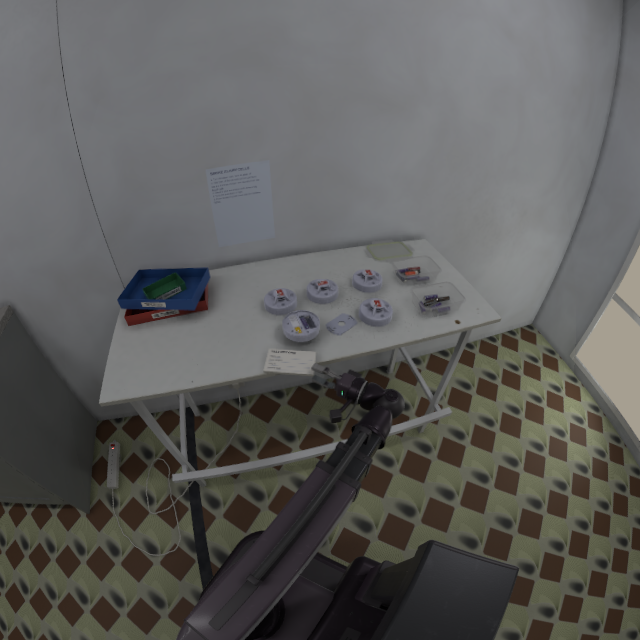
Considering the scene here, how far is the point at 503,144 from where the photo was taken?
1.12 m

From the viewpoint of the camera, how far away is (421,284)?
1.09 m

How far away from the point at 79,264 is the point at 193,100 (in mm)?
718

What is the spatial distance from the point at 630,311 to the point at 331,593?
6.690 ft

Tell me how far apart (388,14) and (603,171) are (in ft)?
5.13

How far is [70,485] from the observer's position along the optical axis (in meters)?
1.09

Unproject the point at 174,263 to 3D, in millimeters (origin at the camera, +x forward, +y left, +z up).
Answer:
(1113, 539, 209)

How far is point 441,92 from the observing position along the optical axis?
92.2 centimetres

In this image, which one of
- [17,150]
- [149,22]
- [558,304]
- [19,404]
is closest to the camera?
[149,22]

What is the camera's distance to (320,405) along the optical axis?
5.617 ft

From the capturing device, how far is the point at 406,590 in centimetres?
21.9

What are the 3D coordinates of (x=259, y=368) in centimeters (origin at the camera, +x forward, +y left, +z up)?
(82.3, 15.6, -12.5)

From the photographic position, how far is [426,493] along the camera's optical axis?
1328mm

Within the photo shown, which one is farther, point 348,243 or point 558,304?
point 558,304

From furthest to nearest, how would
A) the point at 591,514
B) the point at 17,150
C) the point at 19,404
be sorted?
the point at 591,514
the point at 19,404
the point at 17,150

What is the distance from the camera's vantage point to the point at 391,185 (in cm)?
114.7

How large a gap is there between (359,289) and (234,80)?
778 millimetres

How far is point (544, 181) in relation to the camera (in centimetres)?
130.0

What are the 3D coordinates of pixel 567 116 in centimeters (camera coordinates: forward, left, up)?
(105.5, -122.4, 100.7)

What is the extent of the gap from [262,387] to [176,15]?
1697 millimetres

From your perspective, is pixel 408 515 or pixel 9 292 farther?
pixel 408 515

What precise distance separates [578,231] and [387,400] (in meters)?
1.90

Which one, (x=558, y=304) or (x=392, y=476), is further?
(x=558, y=304)
